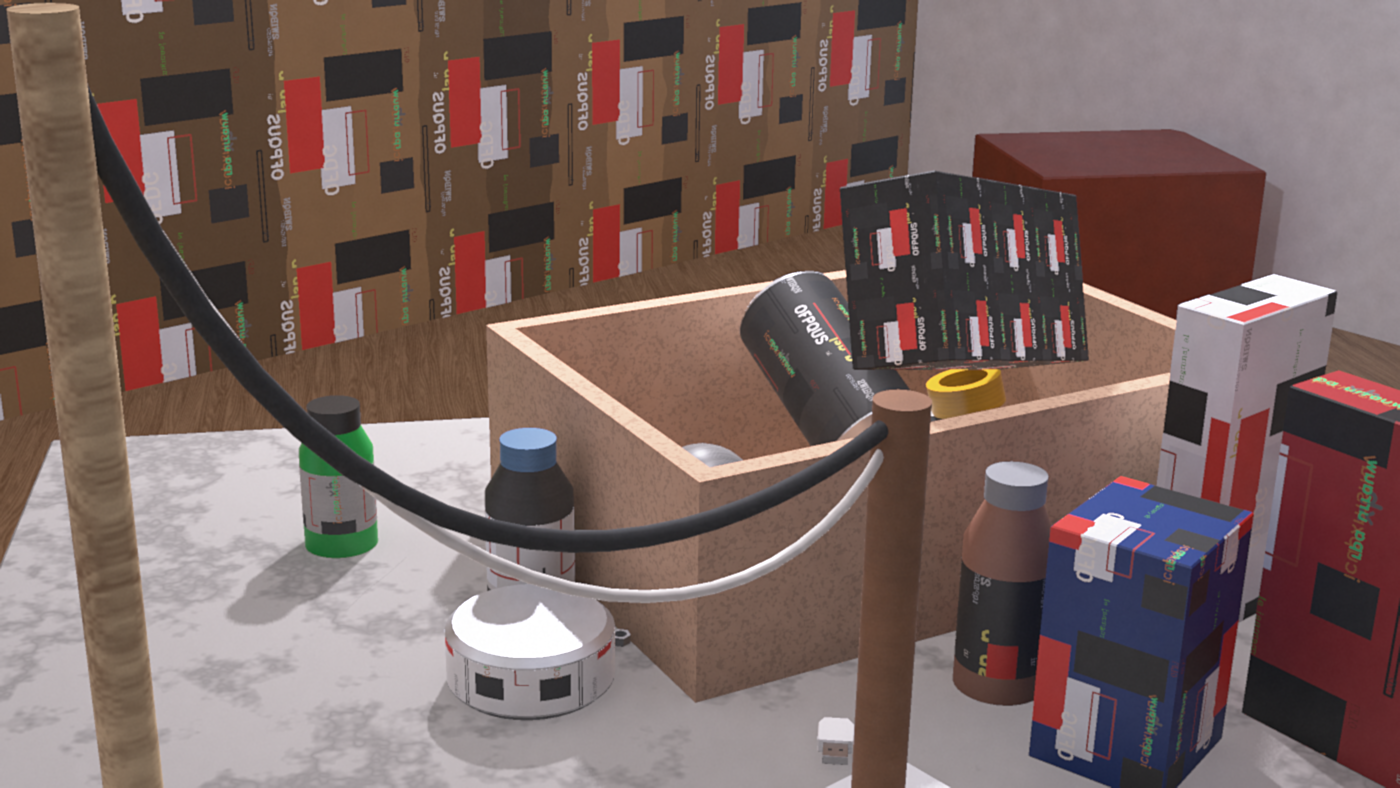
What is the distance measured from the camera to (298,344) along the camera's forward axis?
11.442 feet

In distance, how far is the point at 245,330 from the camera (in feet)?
11.152

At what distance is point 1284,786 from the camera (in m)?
0.804

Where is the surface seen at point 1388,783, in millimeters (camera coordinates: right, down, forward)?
(318, 180, 802)

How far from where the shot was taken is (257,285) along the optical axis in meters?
3.389

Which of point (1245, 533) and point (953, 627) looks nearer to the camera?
point (1245, 533)

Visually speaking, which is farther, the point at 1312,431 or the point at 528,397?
the point at 528,397

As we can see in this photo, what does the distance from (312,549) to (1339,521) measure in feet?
1.846

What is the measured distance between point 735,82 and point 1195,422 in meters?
3.269

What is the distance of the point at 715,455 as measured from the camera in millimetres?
987

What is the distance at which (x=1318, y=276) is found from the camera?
374.7cm

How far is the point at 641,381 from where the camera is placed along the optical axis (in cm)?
108.5

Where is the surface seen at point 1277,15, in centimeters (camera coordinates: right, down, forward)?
(122.4, -80.2, 368.3)

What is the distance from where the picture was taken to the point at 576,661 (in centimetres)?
84.0

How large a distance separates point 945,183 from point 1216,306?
16.0cm

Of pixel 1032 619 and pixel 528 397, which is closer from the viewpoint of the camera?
pixel 1032 619

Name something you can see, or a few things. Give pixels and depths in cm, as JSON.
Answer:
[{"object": "bottle", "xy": [332, 495], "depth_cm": 99.4}, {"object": "box", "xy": [1138, 634], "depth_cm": 76.9}]

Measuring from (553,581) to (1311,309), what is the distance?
515 millimetres
